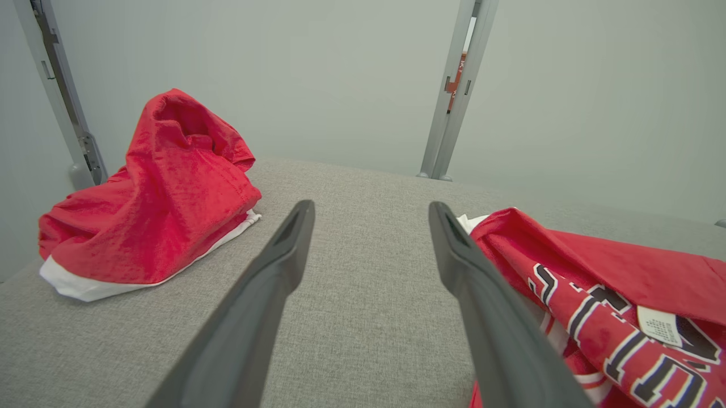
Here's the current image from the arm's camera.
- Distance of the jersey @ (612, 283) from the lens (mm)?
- about 225 mm
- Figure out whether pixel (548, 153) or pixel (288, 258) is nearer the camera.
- pixel (288, 258)
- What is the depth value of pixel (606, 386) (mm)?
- about 170 mm
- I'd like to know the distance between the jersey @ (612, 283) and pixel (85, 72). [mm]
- about 1109 mm
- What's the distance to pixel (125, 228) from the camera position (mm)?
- about 205 mm
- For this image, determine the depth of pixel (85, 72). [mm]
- about 681 mm
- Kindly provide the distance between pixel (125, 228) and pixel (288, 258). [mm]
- about 202 mm
